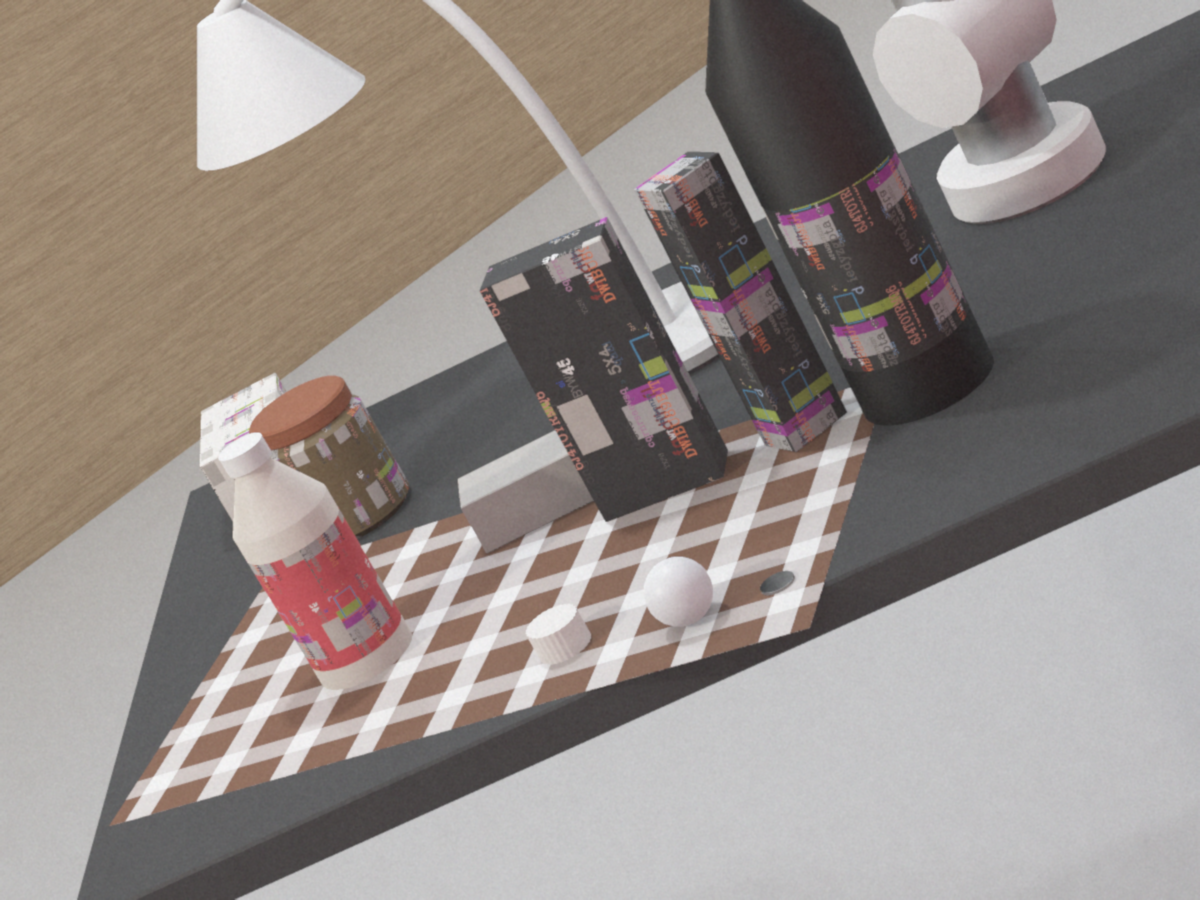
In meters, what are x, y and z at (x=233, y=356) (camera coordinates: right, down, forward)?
(-0.731, -0.186, 5.253)

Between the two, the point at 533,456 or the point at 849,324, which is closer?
the point at 849,324

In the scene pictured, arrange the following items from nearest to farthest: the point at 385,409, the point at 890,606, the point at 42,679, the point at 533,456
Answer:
the point at 533,456 < the point at 385,409 < the point at 890,606 < the point at 42,679

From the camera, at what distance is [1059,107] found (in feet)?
6.11

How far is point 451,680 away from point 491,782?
96 mm

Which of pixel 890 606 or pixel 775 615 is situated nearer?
pixel 775 615

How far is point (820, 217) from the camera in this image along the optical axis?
1556mm

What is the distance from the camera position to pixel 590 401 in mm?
1656

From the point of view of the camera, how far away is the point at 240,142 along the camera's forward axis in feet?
6.20

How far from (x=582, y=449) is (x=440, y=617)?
14.2 centimetres

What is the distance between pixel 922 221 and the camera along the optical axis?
1583 millimetres

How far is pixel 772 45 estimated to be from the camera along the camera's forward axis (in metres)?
1.52

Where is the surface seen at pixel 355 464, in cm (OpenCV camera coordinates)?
(-17.2, 1.0, 185.4)

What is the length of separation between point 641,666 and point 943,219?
20.77 inches

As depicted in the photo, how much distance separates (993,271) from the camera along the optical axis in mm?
1755

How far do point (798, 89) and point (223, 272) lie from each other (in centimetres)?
380.7

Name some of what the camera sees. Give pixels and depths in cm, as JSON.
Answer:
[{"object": "coin", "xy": [777, 583], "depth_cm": 150.3}, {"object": "ball", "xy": [678, 591], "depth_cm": 149.1}]

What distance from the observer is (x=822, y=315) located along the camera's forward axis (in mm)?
1603
